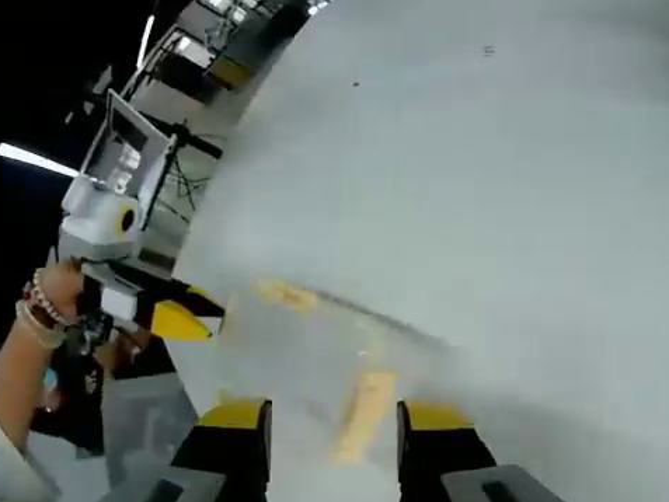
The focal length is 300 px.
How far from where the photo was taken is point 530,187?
18.7 cm

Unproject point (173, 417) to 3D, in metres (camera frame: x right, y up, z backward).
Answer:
(-0.289, -0.293, -0.413)

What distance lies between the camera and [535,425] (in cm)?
12.9

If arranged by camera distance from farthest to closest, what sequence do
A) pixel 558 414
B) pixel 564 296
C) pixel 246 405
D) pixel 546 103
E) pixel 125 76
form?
pixel 125 76, pixel 546 103, pixel 564 296, pixel 558 414, pixel 246 405

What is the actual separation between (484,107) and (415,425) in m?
0.280

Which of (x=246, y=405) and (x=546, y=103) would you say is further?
(x=546, y=103)

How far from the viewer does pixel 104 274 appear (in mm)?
206

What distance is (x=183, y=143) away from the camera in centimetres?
83.3

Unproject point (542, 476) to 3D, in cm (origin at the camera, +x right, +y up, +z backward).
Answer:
(13.1, -13.5, -10.9)

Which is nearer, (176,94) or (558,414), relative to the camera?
(558,414)

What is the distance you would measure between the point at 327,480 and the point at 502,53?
1.552 ft

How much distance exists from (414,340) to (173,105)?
17.390ft

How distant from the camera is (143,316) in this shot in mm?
201

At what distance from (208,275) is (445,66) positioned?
1.689ft

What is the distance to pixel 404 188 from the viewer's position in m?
0.275

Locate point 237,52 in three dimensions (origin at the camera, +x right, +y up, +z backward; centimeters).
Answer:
(-150.1, 320.2, -379.1)

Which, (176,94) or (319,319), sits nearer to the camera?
(319,319)

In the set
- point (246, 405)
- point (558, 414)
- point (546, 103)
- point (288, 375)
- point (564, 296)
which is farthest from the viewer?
point (288, 375)

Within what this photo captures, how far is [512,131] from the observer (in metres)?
0.211

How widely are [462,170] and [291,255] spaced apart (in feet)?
0.721

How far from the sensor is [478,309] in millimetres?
188

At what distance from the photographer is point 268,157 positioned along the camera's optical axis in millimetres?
519

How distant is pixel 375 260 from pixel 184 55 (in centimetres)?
575.2
